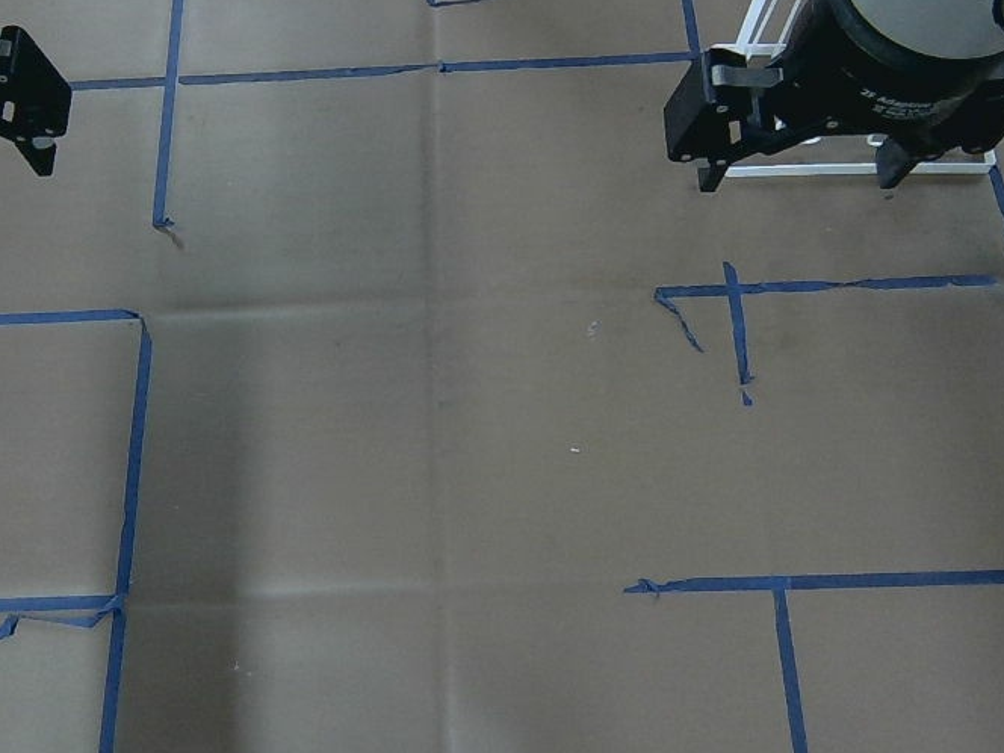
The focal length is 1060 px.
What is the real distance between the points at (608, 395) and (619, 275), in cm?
10.8
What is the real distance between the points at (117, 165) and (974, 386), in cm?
74.4
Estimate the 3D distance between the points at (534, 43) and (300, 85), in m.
0.223
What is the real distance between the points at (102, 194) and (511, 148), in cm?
37.0
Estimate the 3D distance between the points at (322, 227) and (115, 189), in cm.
19.3
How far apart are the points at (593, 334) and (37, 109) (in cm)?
49.1
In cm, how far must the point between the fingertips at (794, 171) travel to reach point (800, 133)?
8.4
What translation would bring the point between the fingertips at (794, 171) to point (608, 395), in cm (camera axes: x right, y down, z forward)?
-4.2, 13.7, 29.4
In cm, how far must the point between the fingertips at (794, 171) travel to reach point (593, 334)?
33.3
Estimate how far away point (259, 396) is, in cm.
86.2
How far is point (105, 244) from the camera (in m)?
0.927
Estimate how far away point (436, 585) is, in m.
0.790
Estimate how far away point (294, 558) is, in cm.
80.1
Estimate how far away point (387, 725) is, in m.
0.749
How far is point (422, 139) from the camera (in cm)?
95.1
